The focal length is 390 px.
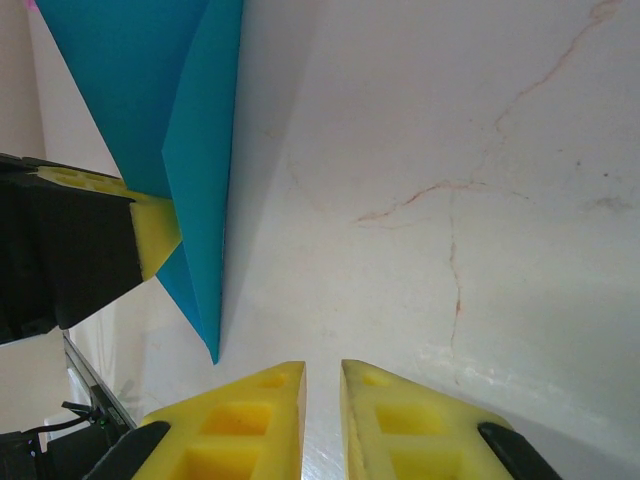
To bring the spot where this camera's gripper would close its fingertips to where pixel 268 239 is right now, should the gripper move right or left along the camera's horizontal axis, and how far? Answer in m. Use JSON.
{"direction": "left", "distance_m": 0.024}

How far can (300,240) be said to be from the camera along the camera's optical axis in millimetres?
162

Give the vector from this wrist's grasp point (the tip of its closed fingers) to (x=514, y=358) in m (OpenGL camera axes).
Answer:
(0.050, 0.003, -0.008)

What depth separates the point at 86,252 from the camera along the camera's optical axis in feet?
0.487

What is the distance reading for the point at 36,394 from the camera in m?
0.651

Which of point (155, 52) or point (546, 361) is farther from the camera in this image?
point (155, 52)

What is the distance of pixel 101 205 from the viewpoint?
0.147 m

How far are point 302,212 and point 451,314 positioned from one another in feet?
0.234

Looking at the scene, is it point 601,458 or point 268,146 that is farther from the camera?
point 268,146

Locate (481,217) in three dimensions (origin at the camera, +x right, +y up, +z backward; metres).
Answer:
(0.043, 0.006, -0.104)

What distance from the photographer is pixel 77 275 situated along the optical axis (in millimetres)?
149

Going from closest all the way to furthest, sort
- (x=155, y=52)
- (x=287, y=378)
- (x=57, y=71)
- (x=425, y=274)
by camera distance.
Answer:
(x=287, y=378) < (x=425, y=274) < (x=155, y=52) < (x=57, y=71)

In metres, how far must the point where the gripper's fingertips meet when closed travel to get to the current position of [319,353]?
0.068

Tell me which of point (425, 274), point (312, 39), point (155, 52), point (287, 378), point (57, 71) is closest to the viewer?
point (287, 378)

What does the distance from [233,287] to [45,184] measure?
0.098 metres

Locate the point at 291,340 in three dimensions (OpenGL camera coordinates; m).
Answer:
(-0.012, -0.045, -0.174)

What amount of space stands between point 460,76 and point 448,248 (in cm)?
4.7

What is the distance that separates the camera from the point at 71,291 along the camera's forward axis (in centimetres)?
15.0

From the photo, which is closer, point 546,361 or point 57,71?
point 546,361

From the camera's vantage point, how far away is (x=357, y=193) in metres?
0.136

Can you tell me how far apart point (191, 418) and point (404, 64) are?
0.107m

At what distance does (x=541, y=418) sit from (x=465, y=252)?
4.6 centimetres

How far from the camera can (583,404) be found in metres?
0.091

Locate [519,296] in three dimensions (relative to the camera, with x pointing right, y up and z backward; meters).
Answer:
(0.051, -0.014, -0.099)

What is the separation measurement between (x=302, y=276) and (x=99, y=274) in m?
0.080

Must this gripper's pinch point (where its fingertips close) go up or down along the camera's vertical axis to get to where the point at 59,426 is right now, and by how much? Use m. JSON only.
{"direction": "down", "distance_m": 0.181}

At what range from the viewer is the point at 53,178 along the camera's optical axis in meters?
0.154
